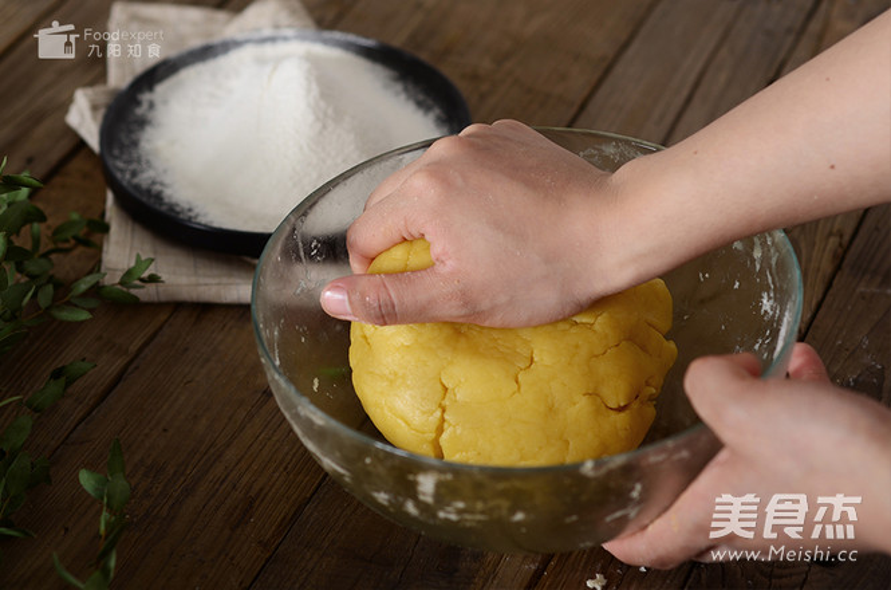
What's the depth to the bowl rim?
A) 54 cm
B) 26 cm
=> A
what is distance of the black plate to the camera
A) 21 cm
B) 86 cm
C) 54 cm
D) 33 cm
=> B
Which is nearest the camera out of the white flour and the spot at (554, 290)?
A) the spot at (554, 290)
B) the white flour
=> A
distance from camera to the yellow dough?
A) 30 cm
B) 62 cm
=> B
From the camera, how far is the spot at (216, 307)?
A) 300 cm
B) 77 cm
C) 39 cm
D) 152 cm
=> B
